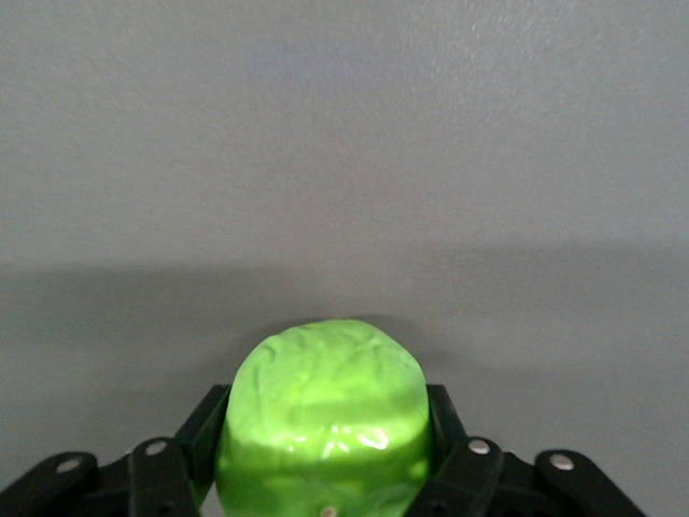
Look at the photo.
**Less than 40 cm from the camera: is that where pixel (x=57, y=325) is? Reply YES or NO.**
YES

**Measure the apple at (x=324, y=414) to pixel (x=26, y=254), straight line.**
14.0 cm

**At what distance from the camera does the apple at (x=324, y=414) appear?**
11.5 cm

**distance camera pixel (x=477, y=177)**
17.0 cm

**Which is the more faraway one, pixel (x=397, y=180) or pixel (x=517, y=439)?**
pixel (x=517, y=439)

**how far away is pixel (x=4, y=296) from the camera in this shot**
16.9 cm

